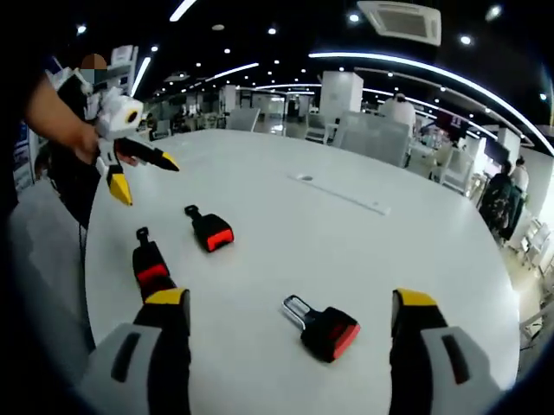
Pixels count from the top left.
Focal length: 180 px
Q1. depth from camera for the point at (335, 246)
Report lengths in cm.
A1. 29.5 cm

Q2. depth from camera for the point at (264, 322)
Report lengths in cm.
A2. 17.6 cm

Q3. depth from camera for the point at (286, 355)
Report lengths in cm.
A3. 14.4 cm

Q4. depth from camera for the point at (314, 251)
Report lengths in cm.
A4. 28.4 cm

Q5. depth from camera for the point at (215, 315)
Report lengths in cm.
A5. 17.7 cm

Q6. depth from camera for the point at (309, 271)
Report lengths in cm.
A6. 24.7 cm

